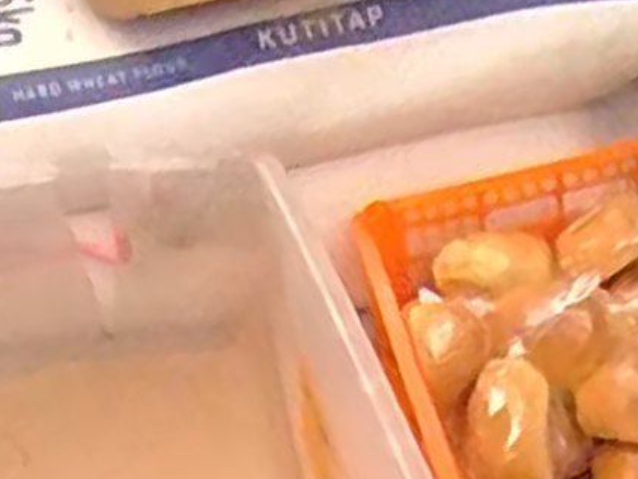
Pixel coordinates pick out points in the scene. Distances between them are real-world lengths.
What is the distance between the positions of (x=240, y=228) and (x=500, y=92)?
0.752ft

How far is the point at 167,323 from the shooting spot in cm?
88.7

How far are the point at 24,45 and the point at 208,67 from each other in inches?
5.44

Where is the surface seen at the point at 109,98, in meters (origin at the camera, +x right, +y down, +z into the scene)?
(-0.155, -0.103, 0.835)

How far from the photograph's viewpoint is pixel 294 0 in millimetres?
867

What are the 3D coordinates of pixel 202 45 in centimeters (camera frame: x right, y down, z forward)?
(-8.8, -14.5, 85.6)

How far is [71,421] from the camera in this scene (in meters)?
0.863

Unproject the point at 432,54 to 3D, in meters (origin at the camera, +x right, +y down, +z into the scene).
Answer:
(0.085, -0.138, 0.864)

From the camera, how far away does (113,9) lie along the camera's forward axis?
846 millimetres

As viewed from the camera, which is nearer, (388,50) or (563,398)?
(563,398)

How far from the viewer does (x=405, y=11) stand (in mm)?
871

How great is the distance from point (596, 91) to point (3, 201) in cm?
46.9

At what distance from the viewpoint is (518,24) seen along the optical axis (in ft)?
2.863

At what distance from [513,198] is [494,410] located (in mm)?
230

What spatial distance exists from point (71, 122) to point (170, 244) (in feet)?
0.375

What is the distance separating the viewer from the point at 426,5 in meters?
0.874

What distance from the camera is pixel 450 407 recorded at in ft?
2.312

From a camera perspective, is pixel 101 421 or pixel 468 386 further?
pixel 101 421

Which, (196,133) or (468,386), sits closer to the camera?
(468,386)

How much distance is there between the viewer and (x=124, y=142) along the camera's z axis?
2.696 feet

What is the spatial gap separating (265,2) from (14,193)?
238mm
